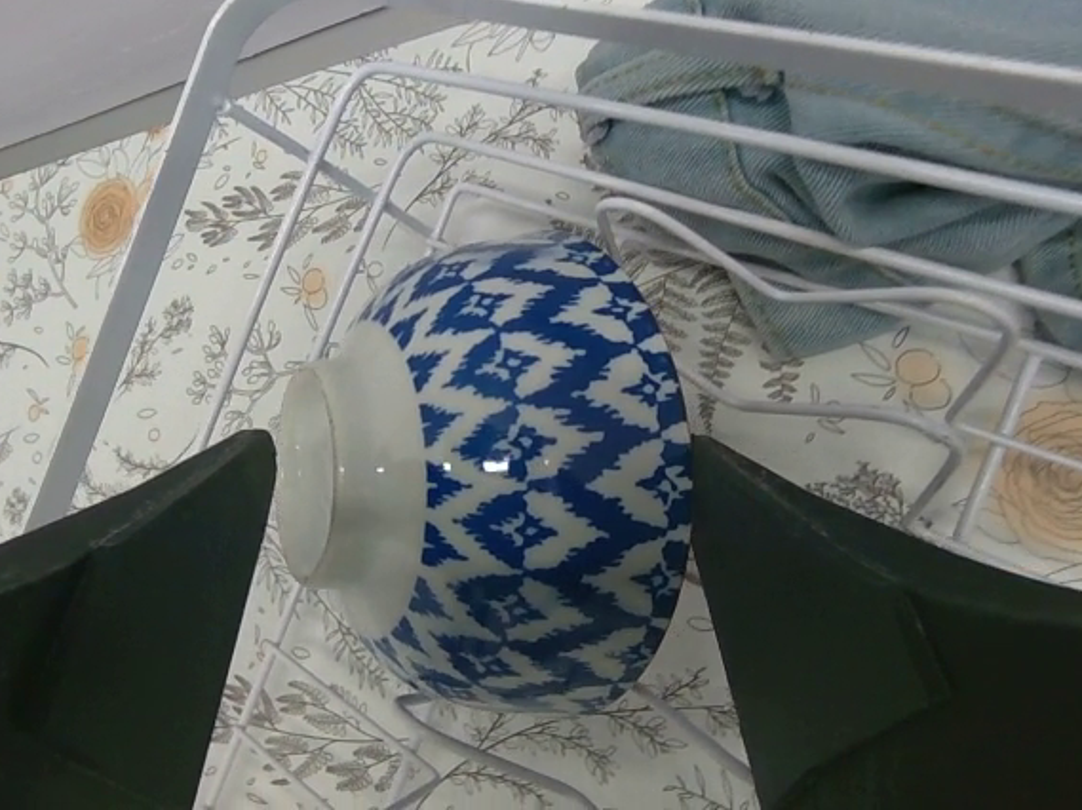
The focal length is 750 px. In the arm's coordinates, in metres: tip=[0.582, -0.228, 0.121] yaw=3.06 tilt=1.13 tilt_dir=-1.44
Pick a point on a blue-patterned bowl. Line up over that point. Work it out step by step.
Blue-patterned bowl: pixel (485, 459)
Where the gripper would land: (474, 450)
Error right in the picture ≈ 0.012 m
Error up in the picture ≈ -0.003 m
Picture right, in the arm's axes = (cos(yaw), sin(yaw)) = (cos(3.06), sin(3.06)) = (-0.997, 0.082)
Picture up, in the arm's axes = (-sin(yaw), cos(yaw)) = (-0.082, -0.997)
Move = error right * picture right + error up * picture up = 0.012 * (-0.997, 0.082) + (-0.003) * (-0.082, -0.997) = (-0.012, 0.004) m
New position = tip + move = (0.582, -0.228) + (-0.012, 0.004) = (0.570, -0.224) m
Length of the move = sqrt((-0.012)^2 + 0.004^2) = 0.013 m
Lined up before the move (within 0.02 m)? 0.013 < 0.02, so yes
